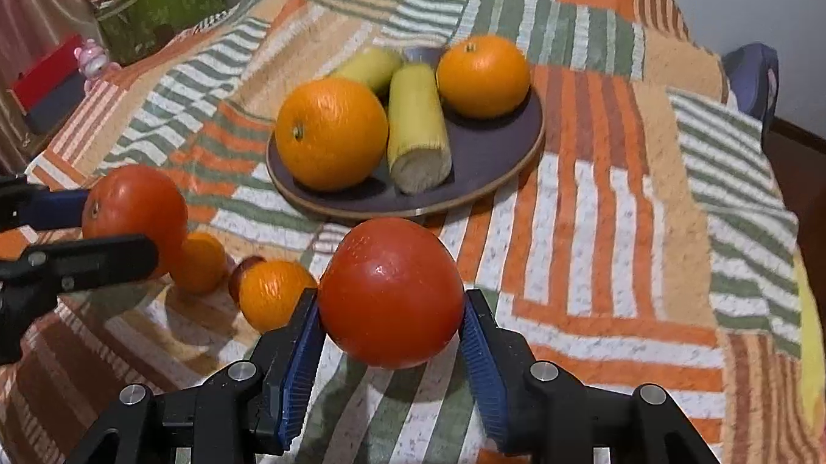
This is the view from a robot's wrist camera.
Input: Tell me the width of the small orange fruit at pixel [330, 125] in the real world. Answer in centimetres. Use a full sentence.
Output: The span of the small orange fruit at pixel [330, 125] from edge to edge is 6.3 centimetres.
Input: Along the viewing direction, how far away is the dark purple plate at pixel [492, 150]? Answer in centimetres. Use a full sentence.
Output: From where the picture was taken, the dark purple plate at pixel [492, 150] is about 22.3 centimetres away.
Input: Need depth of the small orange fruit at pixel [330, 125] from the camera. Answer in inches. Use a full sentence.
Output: The small orange fruit at pixel [330, 125] sits 7.5 inches from the camera.
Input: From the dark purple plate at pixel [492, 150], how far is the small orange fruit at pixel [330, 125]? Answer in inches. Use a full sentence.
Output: The distance of the dark purple plate at pixel [492, 150] from the small orange fruit at pixel [330, 125] is about 3.9 inches.
